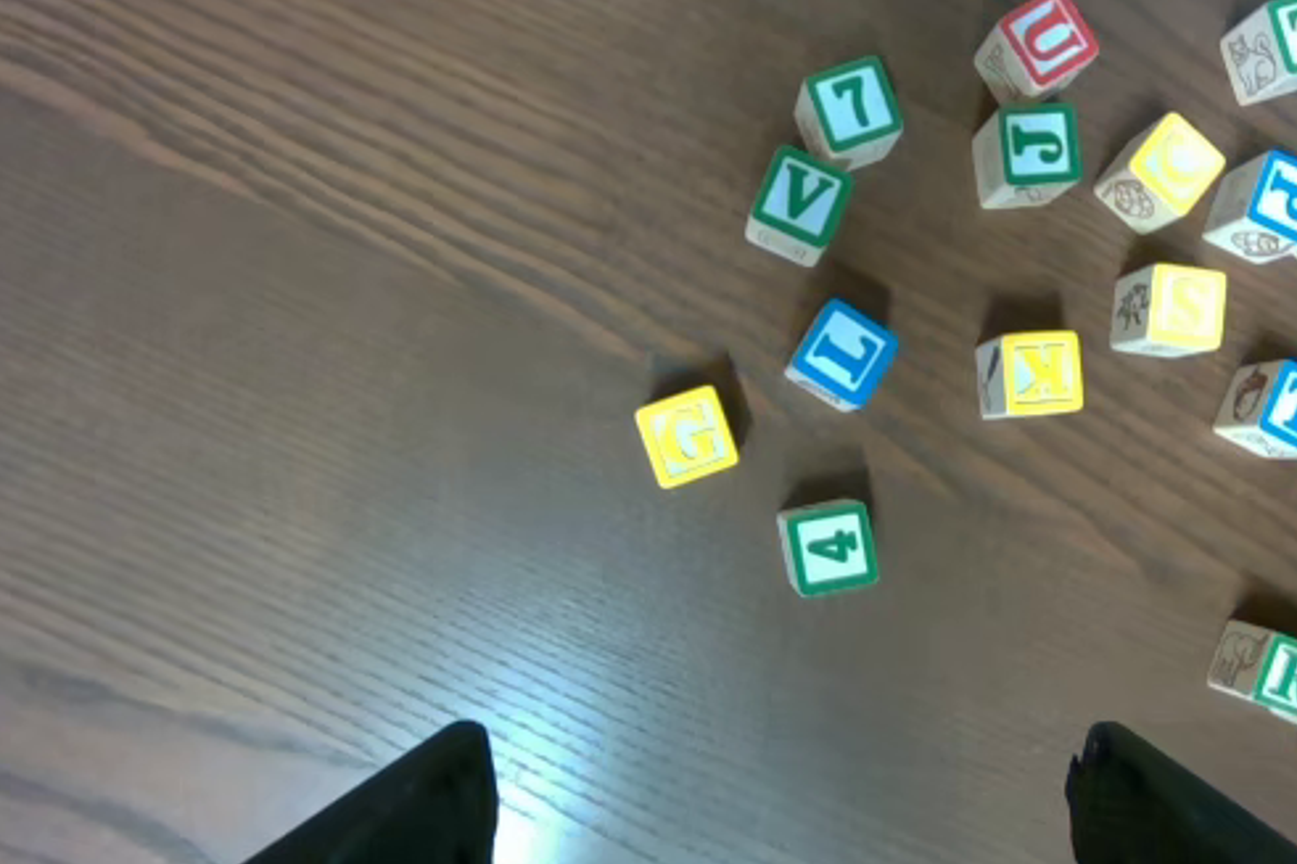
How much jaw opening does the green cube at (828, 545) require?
Something like 3.2 cm.
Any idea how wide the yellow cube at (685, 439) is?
Looks like 3.0 cm.
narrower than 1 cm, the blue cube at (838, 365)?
No
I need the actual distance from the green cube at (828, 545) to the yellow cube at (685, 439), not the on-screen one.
~6.4 cm
